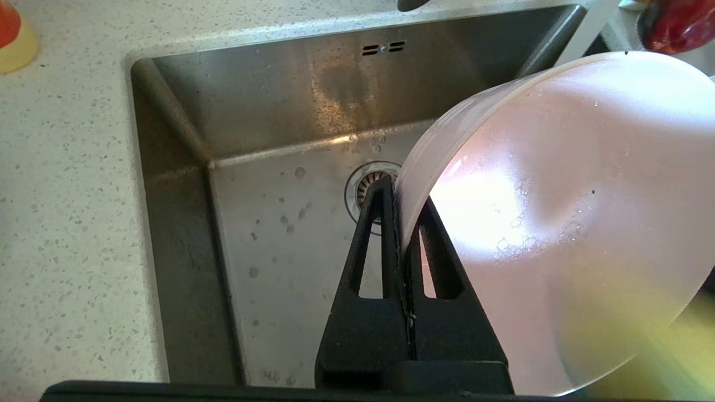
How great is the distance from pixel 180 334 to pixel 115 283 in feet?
0.21

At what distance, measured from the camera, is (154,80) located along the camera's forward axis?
1.195 ft

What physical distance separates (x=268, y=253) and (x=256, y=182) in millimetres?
104

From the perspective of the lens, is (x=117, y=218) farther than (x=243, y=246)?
No

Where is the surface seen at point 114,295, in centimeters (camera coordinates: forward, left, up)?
(25.1, 16.9, -6.1)

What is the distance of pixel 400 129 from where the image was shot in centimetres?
57.3

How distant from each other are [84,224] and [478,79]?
49.8 cm

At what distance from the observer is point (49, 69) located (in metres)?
0.32

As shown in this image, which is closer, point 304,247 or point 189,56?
point 189,56

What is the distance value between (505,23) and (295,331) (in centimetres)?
45.6

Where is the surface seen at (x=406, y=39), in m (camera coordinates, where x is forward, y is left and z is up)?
(0.416, -0.055, 0.191)

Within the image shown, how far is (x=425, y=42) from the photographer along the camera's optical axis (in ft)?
1.40

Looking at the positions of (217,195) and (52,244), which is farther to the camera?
(217,195)

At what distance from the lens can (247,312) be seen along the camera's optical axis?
1.512 feet

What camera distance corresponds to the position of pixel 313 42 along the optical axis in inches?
15.20

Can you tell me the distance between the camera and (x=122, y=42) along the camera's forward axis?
342mm

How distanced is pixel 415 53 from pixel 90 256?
387 mm

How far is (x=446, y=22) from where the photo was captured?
0.41m

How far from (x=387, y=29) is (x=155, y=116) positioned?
25.9 centimetres

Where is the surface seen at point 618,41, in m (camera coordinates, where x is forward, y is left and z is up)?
(0.403, -0.291, 0.185)

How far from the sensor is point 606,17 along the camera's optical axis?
0.41m

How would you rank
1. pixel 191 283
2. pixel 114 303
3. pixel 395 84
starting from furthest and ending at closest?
pixel 395 84 → pixel 191 283 → pixel 114 303

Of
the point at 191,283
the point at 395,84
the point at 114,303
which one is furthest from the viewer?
the point at 395,84
